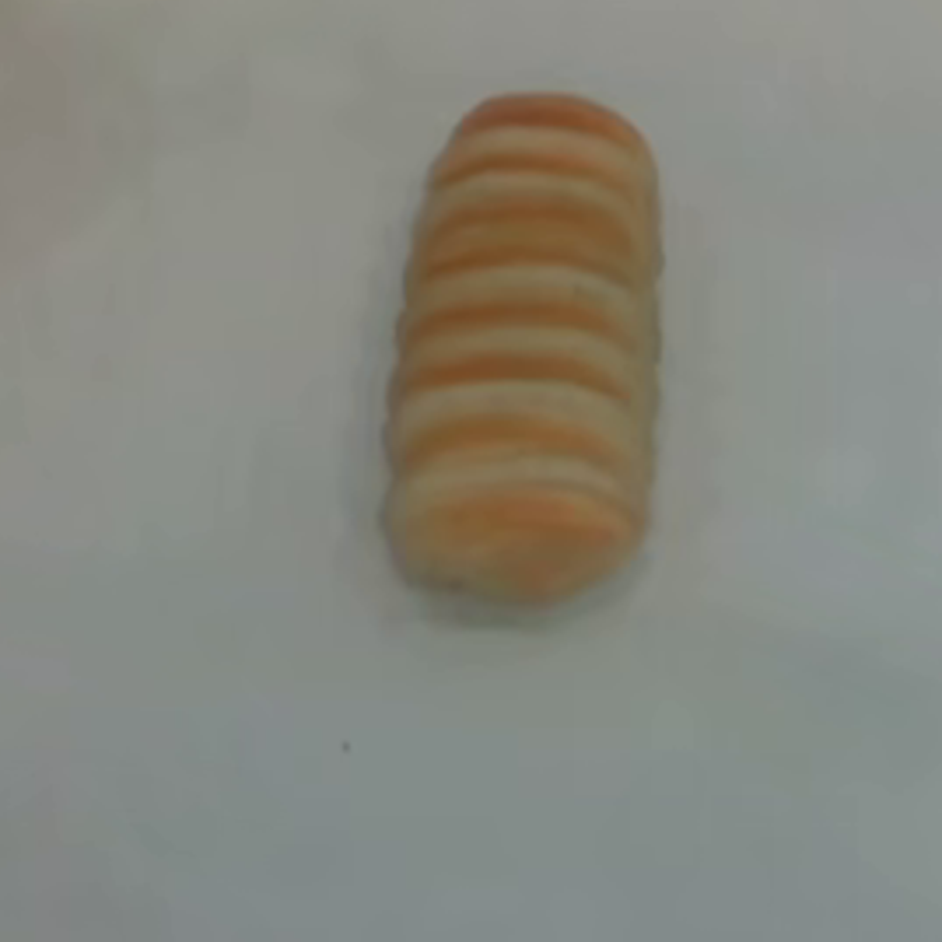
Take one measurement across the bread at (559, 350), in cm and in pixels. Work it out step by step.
Actual size ≈ 6.1 cm
Endpoints: (399, 341), (658, 357)
Size in the image = √((658 - 399)² + (357 - 341)²) = 259 px
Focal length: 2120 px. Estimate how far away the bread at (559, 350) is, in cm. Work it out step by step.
Distance from the camera = focal length · actual size / size in the image = 2120 · 6.1 / 259 = 49.9 cm
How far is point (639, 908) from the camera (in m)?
0.466
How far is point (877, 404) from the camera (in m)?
0.537
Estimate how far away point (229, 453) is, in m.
0.525
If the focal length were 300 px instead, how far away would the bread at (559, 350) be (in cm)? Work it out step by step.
Distance from the camera = focal length · actual size / size in the image = 300 · 6.1 / 259 = 7.1 cm
